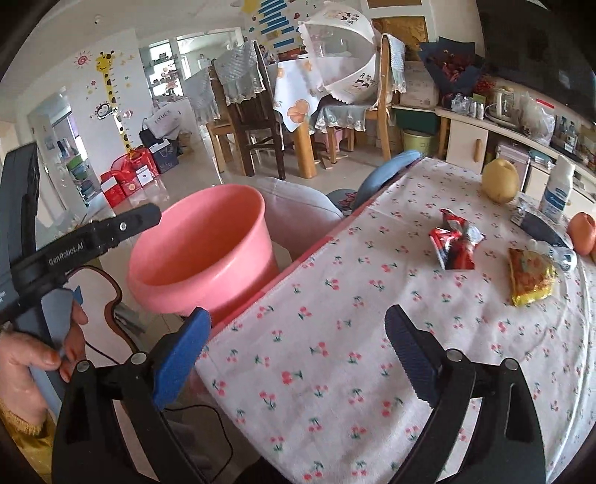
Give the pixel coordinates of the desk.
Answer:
[335,335]

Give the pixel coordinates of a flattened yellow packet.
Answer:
[528,277]

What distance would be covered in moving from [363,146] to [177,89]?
342.0 centimetres

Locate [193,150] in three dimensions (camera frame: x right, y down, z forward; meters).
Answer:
(-1.584, -1.431, 2.945)

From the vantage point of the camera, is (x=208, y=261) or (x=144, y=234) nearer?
(x=144, y=234)

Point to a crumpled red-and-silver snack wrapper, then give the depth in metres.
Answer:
(456,242), 0.213 metres

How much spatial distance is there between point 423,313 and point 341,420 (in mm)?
123

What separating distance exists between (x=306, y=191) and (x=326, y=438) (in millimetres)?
333

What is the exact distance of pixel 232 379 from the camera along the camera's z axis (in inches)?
6.82

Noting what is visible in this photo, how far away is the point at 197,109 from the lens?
1380 millimetres

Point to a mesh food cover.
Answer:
(343, 56)

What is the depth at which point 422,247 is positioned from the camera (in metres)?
0.252

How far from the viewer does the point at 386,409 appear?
134 mm

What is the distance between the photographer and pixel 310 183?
4.555ft

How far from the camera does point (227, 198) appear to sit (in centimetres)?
35.0

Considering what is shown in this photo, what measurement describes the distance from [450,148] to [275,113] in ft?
3.469

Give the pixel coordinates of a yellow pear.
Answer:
(500, 181)

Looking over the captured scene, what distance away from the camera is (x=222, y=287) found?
0.220 metres

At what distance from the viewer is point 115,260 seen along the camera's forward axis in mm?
1210

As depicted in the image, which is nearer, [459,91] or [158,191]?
[459,91]

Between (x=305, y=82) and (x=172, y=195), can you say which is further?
(x=172, y=195)

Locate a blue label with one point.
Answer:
(558, 190)

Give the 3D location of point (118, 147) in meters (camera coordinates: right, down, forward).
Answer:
(-2.365, -1.299, 2.071)
